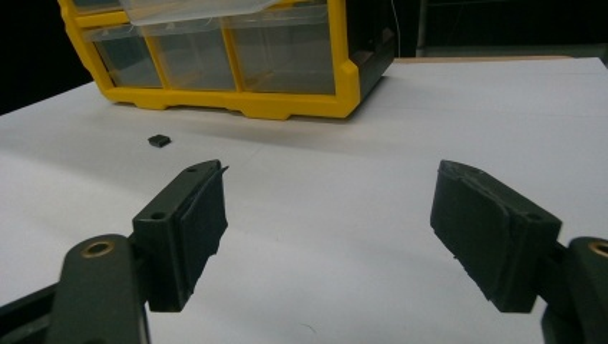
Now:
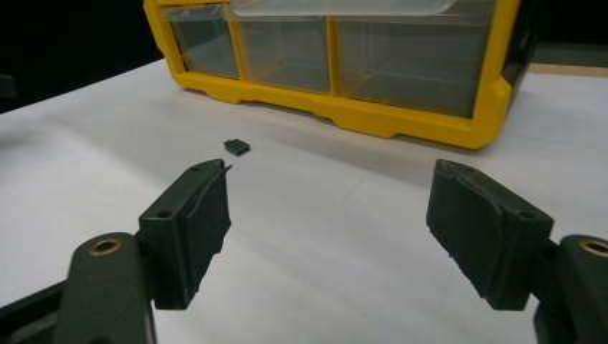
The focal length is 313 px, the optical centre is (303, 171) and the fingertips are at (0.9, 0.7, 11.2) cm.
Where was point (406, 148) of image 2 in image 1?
[298, 125]
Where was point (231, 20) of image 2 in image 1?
[147, 36]
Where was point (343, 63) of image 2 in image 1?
[244, 64]
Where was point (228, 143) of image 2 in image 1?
[152, 139]
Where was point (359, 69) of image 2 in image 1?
[262, 70]
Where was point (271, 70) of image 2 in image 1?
[191, 79]
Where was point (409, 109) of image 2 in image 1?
[296, 94]
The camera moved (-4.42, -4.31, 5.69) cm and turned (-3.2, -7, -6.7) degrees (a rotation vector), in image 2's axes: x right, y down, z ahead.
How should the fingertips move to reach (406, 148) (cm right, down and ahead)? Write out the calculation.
In image 1: (298, 125)
Lens distortion: small
With the camera's turn undone = (298, 125) rotated by (3.2, 7, 6.7) degrees = (343, 109)
Parallax in x = 343 - 406 = -63 px
Pixels from centre = 343 - 303 = 40 px
Depth = (focal length * move right - pixels from centre * move ahead) / parallax = (313 * (-4.42) - 40 * 5.69) / (-63) = (-1383.46 - 227.6) / (-63) = -1611.06 / (-63) = 25.6 cm
Right of the camera = (x - centre x) * depth / focal length = (406 - 303) * 25.6 / 313 = 8.4 cm
Down from the camera = (y - centre y) * depth / focal length = (148 - 171) * 25.6 / 313 = -1.9 cm
From the fingertips = (right, down, depth) - fingertips = (8.4, -1.9, 25.6) - (0.9, 0.7, 11.2) = (7.5, -2.6, 14.4) cm
Would closing now pinch that exact spot? no
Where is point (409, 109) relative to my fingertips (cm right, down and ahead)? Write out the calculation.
In image 1: (296, 94)
Lens distortion: small
With the camera's turn undone = (296, 94) rotated by (3.2, 7, 6.7) degrees = (345, 77)
Parallax in x = 345 - 409 = -64 px
Pixels from centre = 345 - 303 = 42 px
Depth = (focal length * move right - pixels from centre * move ahead) / parallax = (313 * (-4.42) - 42 * 5.69) / (-64) = (-1383.46 - 238.98) / (-64) = -1622.44 / (-64) = 25.4 cm
Right of the camera = (x - centre x) * depth / focal length = (409 - 303) * 25.4 / 313 = 8.6 cm
Down from the camera = (y - centre y) * depth / focal length = (109 - 171) * 25.4 / 313 = -5.0 cm
From the fingertips = (right, down, depth) - fingertips = (8.6, -5.0, 25.4) - (0.9, 0.7, 11.2) = (7.7, -5.7, 14.2) cm
Would closing now pinch that exact spot? no
